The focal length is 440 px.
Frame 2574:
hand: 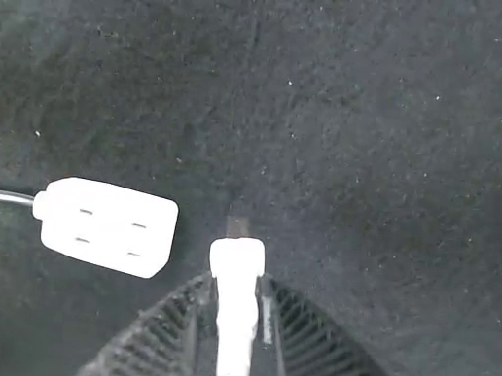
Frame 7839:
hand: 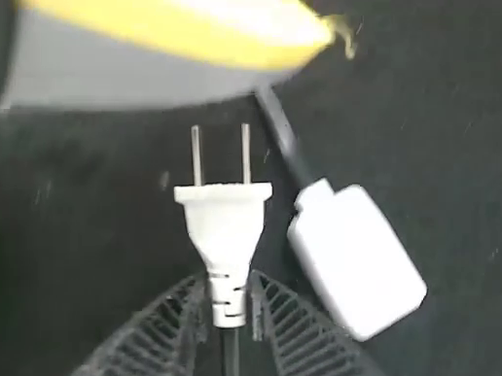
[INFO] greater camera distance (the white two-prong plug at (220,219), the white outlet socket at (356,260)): the white outlet socket
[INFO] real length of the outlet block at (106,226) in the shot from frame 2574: 2.4in
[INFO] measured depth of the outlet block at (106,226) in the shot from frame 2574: 7.2in
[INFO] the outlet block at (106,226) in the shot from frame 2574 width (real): 1.3in
